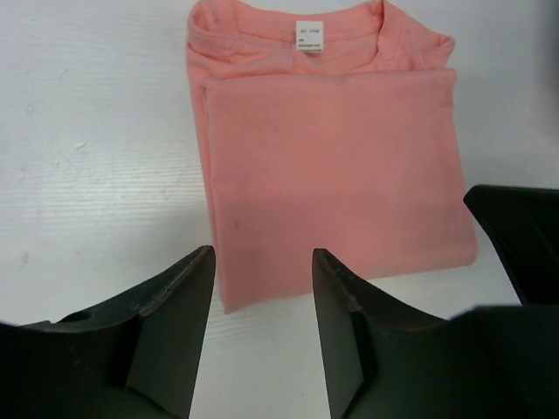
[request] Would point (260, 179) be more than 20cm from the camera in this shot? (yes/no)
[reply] yes
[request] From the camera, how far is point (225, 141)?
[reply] 26.5cm or so.
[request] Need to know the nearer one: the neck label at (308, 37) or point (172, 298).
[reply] Point (172, 298).
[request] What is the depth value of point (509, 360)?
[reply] Close to 3.1cm.
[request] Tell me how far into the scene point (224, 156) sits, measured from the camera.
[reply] Close to 26.5cm.
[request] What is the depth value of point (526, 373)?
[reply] Its depth is about 3.0cm.
